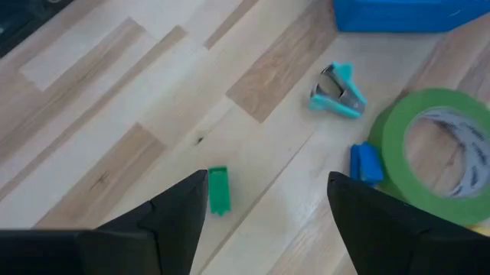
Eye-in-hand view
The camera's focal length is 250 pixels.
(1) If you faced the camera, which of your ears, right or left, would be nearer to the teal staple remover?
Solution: left
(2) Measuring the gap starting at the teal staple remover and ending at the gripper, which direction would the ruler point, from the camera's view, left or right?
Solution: left
